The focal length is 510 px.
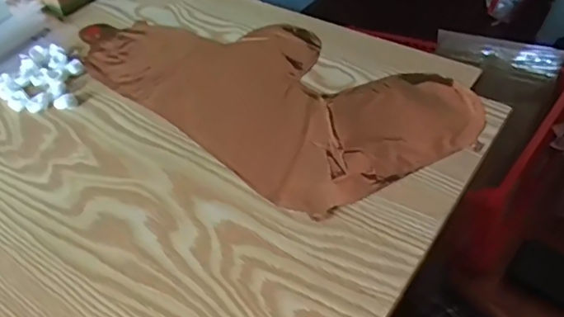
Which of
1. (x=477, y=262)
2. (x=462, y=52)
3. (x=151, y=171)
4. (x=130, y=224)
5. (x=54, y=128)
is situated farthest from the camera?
(x=462, y=52)

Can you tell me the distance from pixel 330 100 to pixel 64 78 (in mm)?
286

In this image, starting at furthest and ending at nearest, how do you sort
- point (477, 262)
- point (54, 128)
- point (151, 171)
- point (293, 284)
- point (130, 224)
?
point (477, 262) > point (54, 128) > point (151, 171) > point (130, 224) > point (293, 284)

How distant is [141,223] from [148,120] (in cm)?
12.6

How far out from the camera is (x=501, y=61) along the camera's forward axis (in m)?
0.868

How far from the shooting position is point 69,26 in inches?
24.79

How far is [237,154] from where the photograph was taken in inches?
17.82

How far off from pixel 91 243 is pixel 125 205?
41mm

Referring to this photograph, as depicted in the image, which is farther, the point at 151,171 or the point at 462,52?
the point at 462,52

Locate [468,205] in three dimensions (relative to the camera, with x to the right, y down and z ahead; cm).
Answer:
(27.6, 7.0, 75.0)

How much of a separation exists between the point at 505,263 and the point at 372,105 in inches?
15.54

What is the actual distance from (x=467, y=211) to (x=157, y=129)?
0.486 metres

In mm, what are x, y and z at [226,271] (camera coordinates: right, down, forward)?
(-40, 82, 368)

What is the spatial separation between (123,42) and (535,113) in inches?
21.99

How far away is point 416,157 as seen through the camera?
43.4 centimetres

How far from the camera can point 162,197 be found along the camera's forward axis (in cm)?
42.2

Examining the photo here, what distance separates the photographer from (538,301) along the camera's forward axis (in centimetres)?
70.2

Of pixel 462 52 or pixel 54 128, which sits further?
pixel 462 52

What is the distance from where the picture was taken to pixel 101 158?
461 mm

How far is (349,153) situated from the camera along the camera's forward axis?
44.3 centimetres

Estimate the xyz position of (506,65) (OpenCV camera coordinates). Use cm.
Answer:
(38.4, -15.8, 86.5)

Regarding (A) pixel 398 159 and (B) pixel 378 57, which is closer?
(A) pixel 398 159

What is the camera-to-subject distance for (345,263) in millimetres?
365
